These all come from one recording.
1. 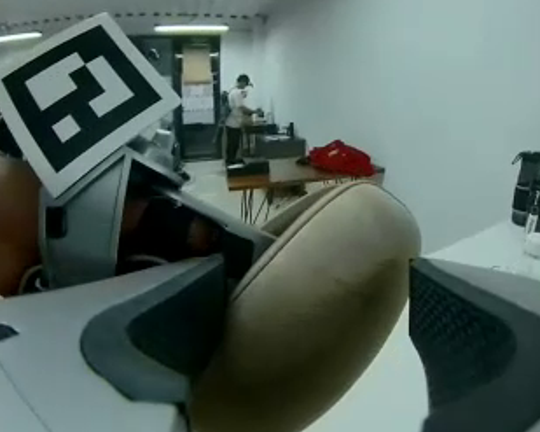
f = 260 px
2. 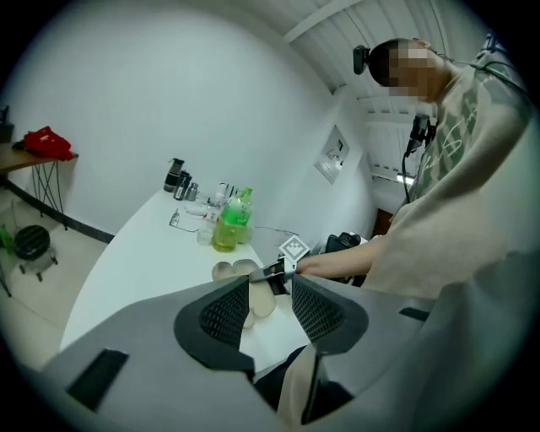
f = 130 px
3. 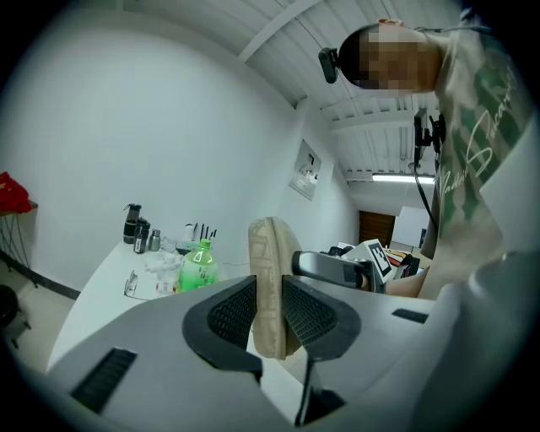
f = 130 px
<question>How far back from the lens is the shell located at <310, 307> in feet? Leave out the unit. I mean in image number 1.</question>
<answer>0.3</answer>
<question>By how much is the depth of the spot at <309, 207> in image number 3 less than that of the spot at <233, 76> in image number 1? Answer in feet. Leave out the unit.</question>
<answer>9.2</answer>
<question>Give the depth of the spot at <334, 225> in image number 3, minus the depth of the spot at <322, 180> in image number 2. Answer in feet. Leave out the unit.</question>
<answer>4.3</answer>
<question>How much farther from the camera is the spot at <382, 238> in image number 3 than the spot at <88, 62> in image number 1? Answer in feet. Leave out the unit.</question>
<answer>12.1</answer>
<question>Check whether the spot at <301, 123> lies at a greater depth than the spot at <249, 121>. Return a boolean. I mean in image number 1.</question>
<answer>False</answer>
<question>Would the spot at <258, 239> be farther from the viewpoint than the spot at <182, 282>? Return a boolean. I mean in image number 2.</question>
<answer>True</answer>
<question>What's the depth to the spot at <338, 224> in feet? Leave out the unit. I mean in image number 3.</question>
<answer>9.7</answer>
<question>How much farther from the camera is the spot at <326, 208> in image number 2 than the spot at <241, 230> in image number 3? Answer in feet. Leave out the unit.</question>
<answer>1.6</answer>
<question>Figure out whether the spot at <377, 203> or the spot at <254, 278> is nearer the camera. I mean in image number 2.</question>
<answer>spot at <254, 278></answer>
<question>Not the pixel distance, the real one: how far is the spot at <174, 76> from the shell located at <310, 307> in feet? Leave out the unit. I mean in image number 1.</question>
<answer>17.9</answer>
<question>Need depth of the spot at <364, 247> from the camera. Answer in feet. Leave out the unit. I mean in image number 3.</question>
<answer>0.5</answer>
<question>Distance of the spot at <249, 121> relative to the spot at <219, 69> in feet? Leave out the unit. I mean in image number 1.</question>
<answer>4.7</answer>
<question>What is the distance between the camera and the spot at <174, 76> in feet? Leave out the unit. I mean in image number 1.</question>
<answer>14.7</answer>
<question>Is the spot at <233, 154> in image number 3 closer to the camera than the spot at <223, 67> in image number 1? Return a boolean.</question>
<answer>True</answer>
